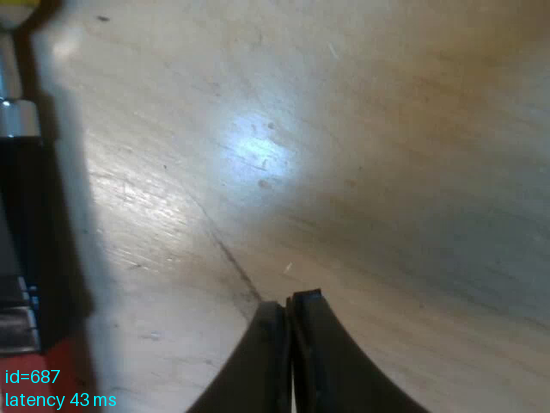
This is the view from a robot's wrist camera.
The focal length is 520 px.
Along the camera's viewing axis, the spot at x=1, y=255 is 16.6 centimetres out.
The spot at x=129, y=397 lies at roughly 19.8 centimetres from the camera.
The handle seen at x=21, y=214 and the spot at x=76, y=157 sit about 2.7 centimetres from each other.
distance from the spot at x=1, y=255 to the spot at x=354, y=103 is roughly 12.1 centimetres
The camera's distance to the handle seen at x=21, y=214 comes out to 16.6 centimetres.
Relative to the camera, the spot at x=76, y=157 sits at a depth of 18.1 centimetres.
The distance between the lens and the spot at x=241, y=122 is 17.3 centimetres.
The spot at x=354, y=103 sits 16.8 centimetres from the camera.
